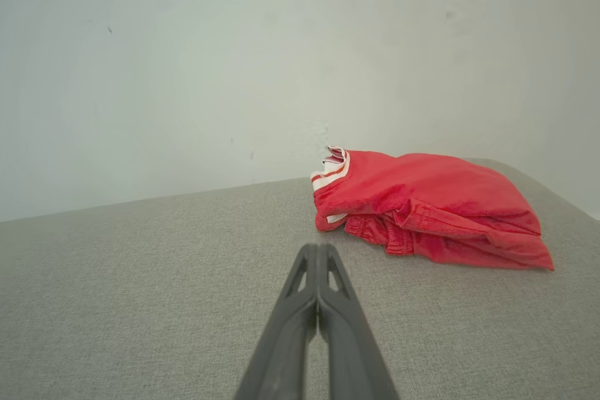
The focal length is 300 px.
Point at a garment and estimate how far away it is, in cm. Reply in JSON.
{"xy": [426, 202], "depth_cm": 26.0}
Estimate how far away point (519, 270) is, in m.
0.260
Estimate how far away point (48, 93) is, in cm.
50.5
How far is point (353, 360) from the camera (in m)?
0.063
